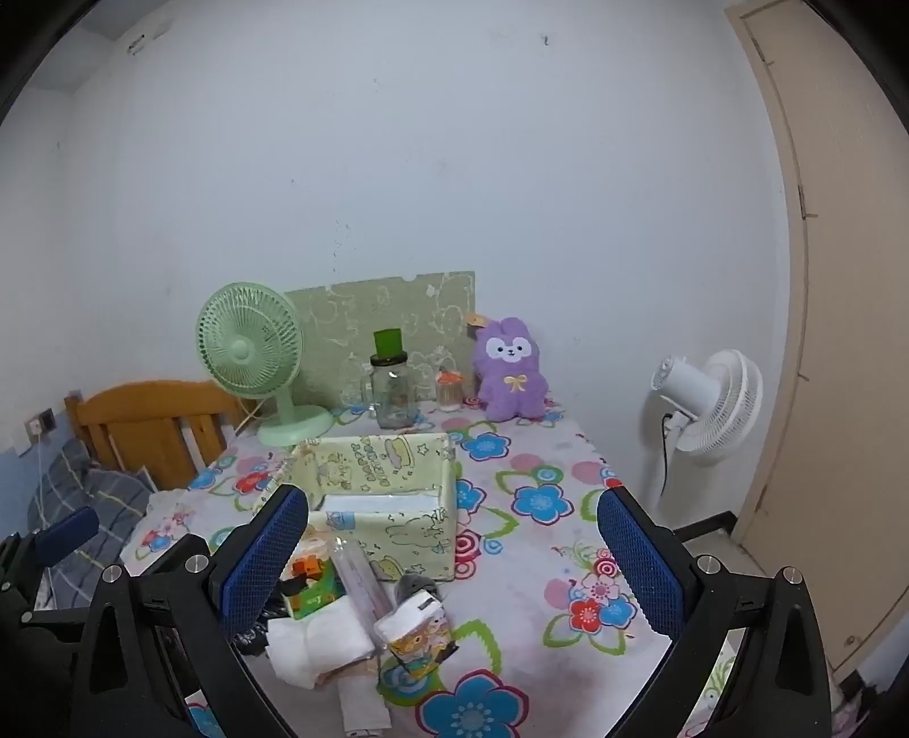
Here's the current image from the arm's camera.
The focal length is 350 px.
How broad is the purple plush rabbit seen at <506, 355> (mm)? 119 millimeters
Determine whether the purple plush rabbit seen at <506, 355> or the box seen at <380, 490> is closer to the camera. The box
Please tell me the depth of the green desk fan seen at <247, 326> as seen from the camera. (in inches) 19.9 inches
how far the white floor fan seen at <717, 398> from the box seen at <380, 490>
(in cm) 71.7 centimeters
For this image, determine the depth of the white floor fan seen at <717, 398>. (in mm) 615 millimeters
